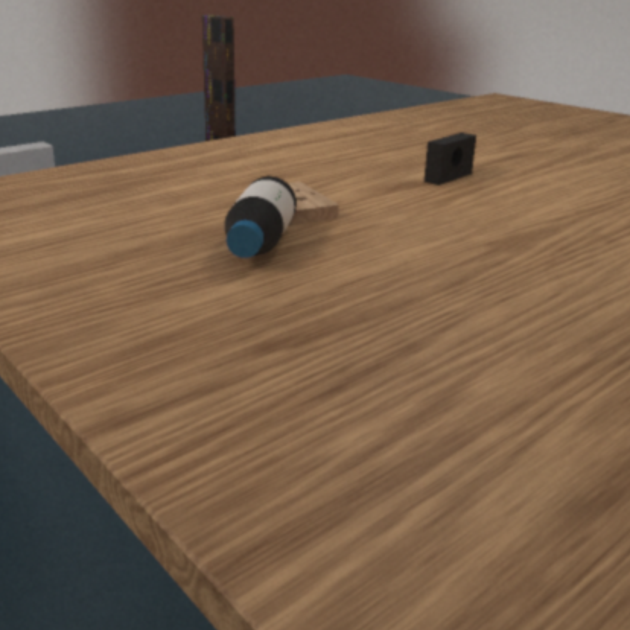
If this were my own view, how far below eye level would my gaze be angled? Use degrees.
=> 27
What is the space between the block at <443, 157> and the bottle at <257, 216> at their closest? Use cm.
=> 23.2
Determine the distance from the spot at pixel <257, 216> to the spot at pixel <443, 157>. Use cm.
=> 32.3
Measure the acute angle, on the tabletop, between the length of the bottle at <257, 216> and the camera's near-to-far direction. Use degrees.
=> 8
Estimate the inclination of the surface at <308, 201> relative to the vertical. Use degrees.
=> 89
